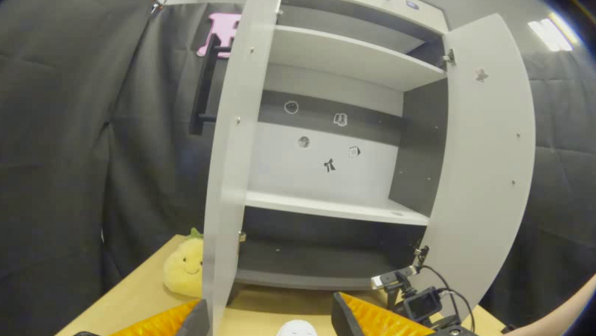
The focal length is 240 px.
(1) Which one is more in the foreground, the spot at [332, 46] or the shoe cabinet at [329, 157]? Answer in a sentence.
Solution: Out of the spot at [332, 46] and the shoe cabinet at [329, 157], closest to the camera is the spot at [332, 46].
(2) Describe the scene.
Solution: A tall white and grey cabinet stands with both doors open, showing mostly empty shelves and a few small stickers or drawings on its back panel. A smiling yellow plush toy sits to its left, and a black device with cables is at its lower right. Dark curtains hang behind it, and orange gripper fingers show at the bottom edge.
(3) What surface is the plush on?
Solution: It is on a light wood-coloured tabletop.
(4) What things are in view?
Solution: Open cabinet, yellow plush toy, gripper fingers, camera device with cables, pink letter, black curtains, round white object
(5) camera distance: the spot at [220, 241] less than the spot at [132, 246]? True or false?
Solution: True.
